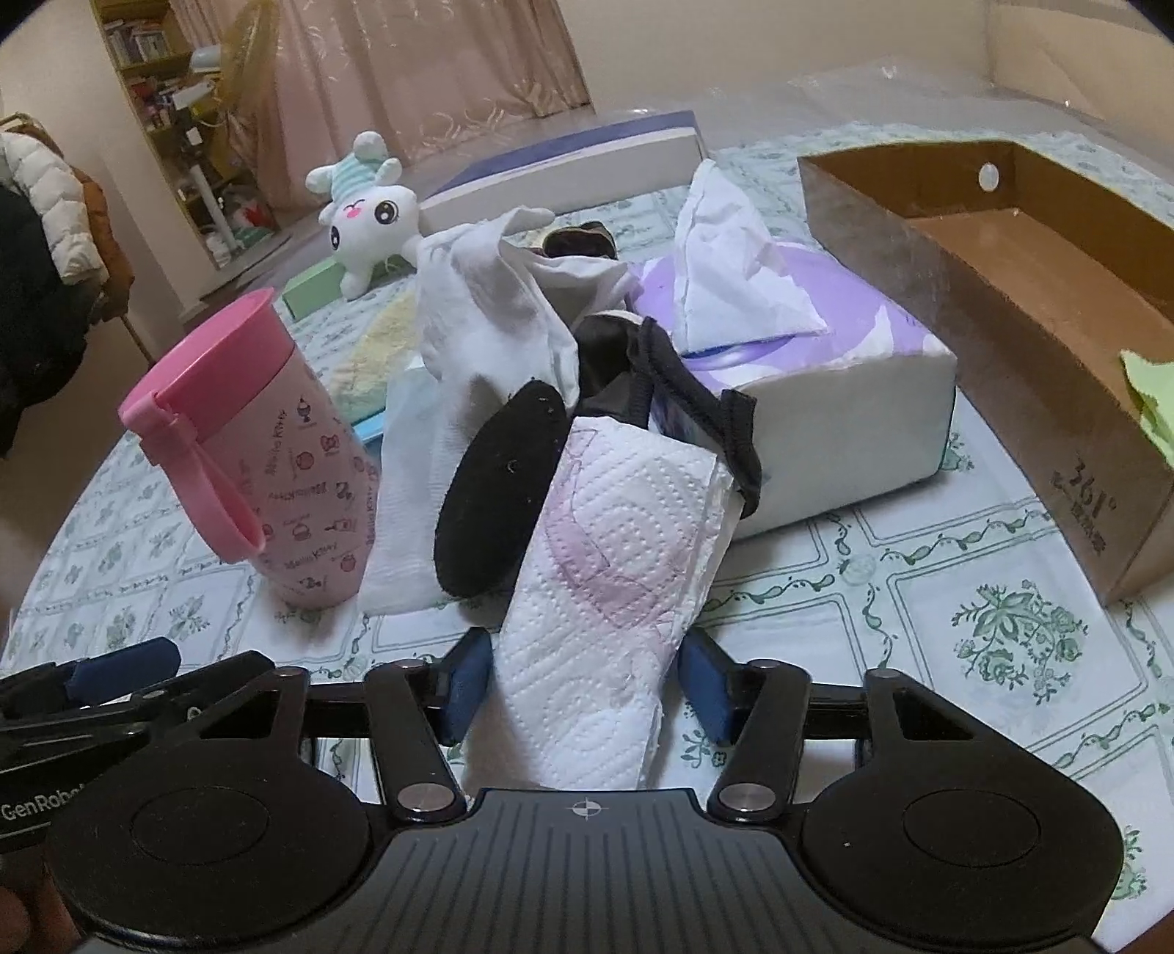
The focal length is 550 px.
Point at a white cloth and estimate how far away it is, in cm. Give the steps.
Location: (633, 531)
Edge pixels: (513, 595), (674, 652)
Size in pixels = sqrt((674 - 513)^2 + (652 - 595)^2) = 171 px
Physical size: about 4.5 cm
Depth = focal length * physical size / size in pixels = 550 * 4.5 / 171 = 14.5 cm
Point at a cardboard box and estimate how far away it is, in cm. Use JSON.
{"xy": [1029, 266], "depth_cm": 25.2}
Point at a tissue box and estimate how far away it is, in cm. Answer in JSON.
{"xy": [853, 409], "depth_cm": 15.7}
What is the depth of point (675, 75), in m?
1.03
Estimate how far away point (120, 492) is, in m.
0.45
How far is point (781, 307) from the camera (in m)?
0.16
